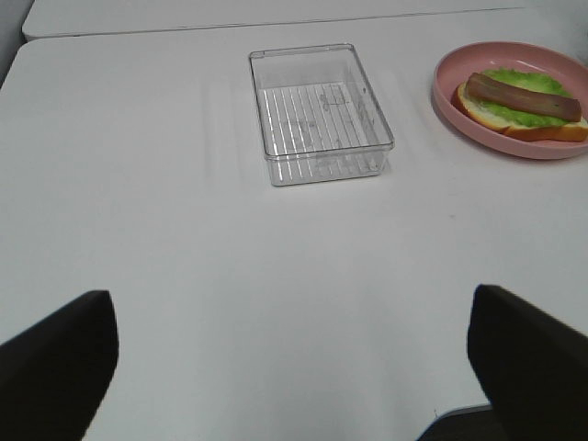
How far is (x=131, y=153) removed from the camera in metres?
0.511

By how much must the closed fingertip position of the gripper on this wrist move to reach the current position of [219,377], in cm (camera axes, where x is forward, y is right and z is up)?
(23.0, -5.6, -10.4)

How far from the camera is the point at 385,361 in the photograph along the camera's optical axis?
36.0 centimetres

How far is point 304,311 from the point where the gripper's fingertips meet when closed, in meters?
0.274

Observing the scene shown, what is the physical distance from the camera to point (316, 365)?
1.171 ft

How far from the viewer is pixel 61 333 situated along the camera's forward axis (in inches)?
3.69

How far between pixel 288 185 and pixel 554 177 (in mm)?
286

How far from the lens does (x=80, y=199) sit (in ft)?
1.530

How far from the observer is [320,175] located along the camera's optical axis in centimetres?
48.1

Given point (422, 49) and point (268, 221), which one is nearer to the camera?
point (268, 221)

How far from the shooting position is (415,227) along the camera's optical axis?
448 millimetres

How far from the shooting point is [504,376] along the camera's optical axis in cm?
10.5

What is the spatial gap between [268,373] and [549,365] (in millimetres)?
291

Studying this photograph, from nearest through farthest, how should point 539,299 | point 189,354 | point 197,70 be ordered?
point 189,354 < point 539,299 < point 197,70

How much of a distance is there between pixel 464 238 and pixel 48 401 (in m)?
0.409

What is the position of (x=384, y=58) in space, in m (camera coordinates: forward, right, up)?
(0.640, 0.130, 0.200)

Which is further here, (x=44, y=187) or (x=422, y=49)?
(x=422, y=49)

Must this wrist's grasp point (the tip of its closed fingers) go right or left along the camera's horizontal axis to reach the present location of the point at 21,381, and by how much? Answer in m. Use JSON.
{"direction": "left", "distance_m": 0.048}

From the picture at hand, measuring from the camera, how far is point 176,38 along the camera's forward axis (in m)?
0.670

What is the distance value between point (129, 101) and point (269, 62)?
18.3cm

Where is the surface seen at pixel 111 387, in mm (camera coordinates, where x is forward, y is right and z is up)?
(345, -136, -141)

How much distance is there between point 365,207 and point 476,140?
6.31 inches

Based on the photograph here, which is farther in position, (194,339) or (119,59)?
(119,59)

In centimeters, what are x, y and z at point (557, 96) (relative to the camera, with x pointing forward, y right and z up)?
(51.8, 30.0, 11.7)

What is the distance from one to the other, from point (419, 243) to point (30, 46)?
599mm

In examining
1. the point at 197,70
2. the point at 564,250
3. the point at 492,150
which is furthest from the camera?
the point at 197,70

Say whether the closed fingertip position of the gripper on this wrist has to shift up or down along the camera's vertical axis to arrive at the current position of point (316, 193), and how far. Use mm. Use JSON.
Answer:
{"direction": "up", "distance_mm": 39}
